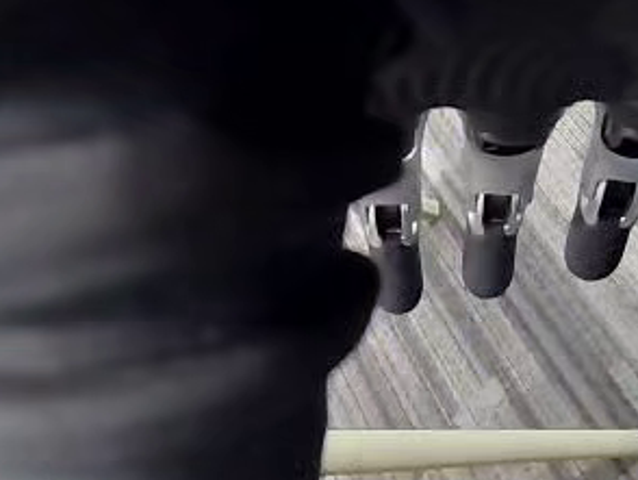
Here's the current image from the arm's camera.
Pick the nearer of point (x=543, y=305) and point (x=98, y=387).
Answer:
point (x=98, y=387)
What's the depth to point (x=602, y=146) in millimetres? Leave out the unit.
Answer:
124
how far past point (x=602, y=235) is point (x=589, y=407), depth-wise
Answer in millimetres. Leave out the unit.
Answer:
408
